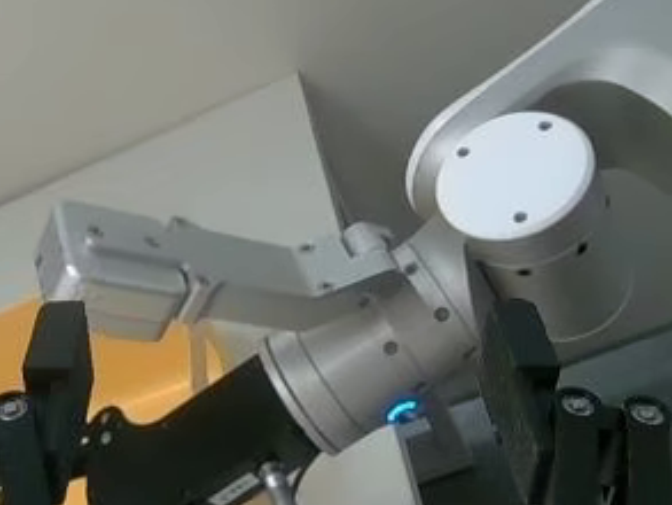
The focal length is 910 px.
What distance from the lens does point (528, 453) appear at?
6.36 inches

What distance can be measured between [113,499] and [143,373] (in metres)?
0.367

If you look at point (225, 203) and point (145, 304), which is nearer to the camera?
point (145, 304)

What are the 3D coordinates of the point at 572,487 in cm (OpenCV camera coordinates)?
(3.7, 3.7, 14.7)

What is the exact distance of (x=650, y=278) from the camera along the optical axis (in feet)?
4.219

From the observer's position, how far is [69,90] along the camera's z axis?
919 millimetres

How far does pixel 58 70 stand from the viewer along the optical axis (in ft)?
2.961

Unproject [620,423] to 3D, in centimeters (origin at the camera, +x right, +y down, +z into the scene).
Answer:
(4.8, 2.9, 16.0)

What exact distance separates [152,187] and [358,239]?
1.929 ft

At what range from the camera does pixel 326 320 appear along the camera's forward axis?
0.342 meters

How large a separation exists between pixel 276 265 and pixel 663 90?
0.165 meters

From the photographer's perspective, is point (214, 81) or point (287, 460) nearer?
point (287, 460)

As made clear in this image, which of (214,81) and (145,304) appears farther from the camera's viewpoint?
(214,81)

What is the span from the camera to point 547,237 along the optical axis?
1.055 ft

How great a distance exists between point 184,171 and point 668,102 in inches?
24.21

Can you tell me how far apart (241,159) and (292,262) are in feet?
1.858

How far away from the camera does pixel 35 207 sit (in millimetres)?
982

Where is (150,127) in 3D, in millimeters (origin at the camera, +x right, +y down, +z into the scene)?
(-203, -136, 967)

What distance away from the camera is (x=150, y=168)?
0.934m

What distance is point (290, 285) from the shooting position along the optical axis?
316mm

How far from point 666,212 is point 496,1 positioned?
0.417 m
